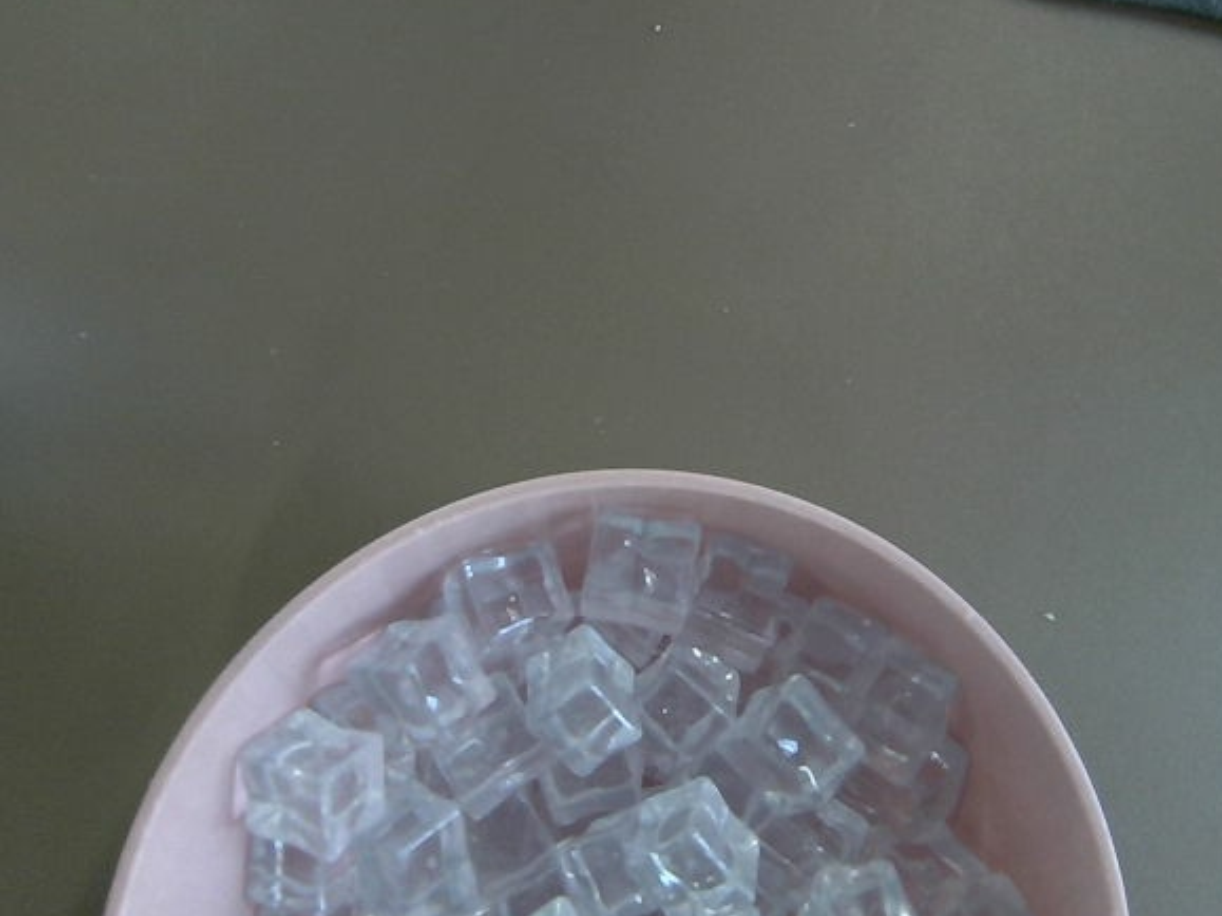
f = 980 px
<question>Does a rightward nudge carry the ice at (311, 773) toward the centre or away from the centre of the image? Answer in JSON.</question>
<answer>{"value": "toward the centre"}</answer>
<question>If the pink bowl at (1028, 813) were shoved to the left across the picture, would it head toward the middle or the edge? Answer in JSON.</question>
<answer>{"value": "the middle"}</answer>
